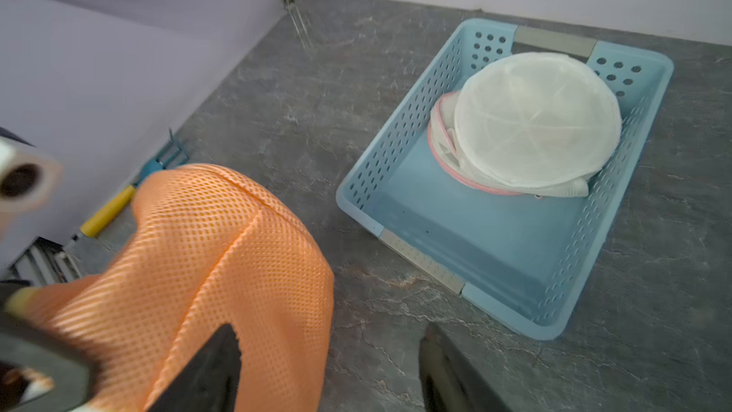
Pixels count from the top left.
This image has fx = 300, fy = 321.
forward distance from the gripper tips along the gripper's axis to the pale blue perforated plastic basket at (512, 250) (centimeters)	18.9
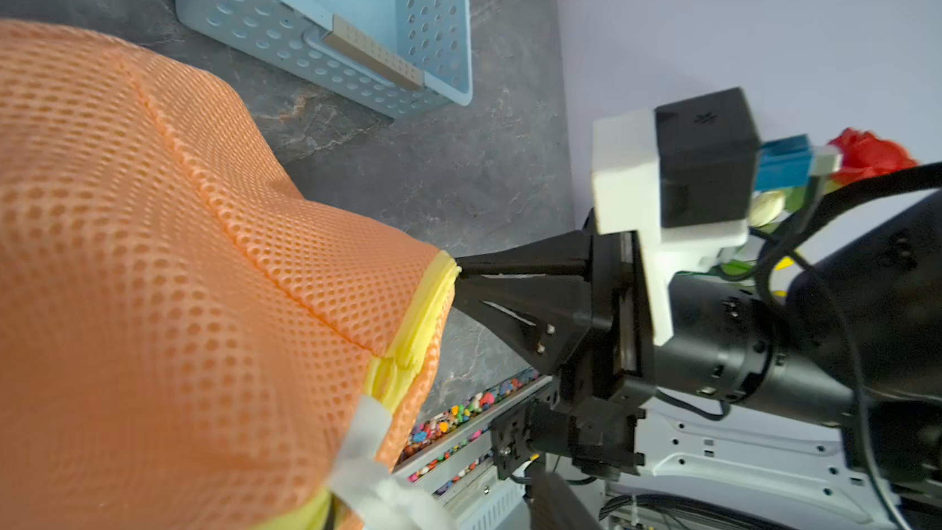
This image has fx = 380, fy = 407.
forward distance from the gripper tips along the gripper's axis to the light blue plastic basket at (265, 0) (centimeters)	18.5
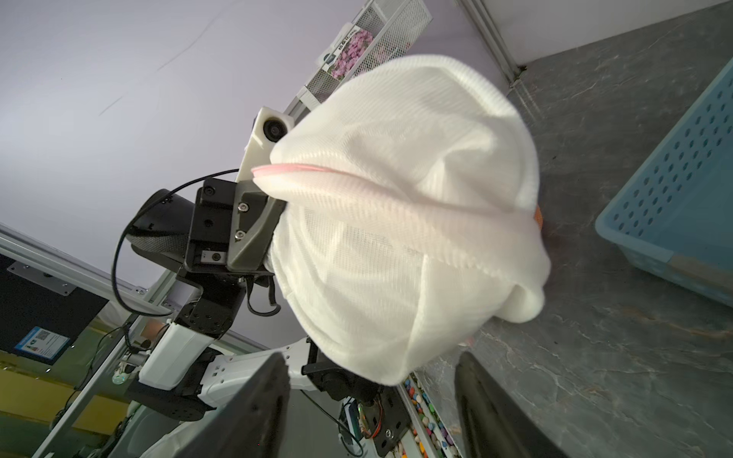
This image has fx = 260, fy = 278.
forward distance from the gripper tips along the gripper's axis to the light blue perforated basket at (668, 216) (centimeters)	20.0
